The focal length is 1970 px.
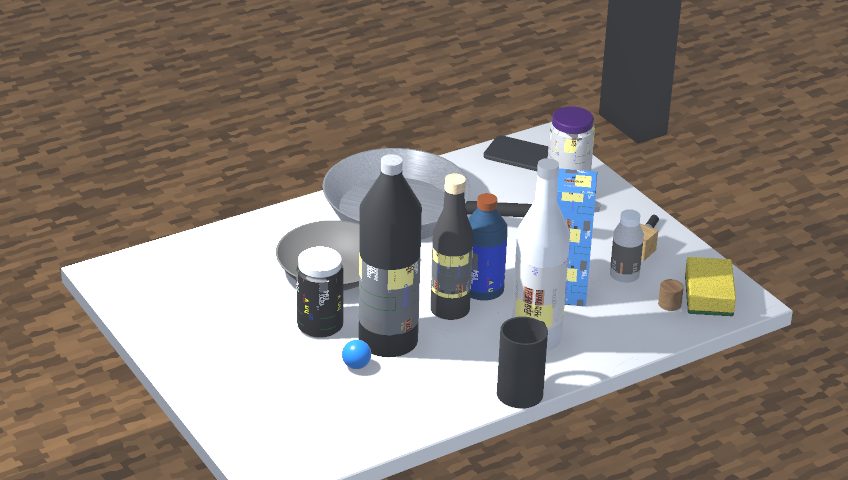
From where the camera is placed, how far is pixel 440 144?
4.59m

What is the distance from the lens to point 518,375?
275.6 cm

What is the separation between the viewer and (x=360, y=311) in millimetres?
2869

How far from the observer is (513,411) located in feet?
9.13

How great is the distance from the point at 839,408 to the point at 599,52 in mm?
1473

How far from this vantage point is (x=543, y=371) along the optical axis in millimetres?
2775

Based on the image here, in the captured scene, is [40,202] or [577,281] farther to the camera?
[40,202]

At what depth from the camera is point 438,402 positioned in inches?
110.04

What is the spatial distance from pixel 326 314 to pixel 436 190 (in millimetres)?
446

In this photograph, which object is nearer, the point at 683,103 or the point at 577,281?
the point at 577,281

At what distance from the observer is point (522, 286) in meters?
2.85

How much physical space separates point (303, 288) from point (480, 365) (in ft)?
0.92

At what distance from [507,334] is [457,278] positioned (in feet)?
0.56

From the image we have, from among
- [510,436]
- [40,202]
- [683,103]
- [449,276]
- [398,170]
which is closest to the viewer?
[398,170]

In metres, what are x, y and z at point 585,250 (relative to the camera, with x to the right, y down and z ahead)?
(0.241, 0.016, 2.941)

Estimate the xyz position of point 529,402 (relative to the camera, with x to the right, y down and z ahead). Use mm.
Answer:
(149, 230, 2785)

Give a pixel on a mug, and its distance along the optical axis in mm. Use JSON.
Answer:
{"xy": [522, 362], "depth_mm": 2743}

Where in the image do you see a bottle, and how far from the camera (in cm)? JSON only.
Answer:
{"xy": [389, 263], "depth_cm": 278.8}

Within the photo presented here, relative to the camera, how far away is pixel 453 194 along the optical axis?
9.369 ft
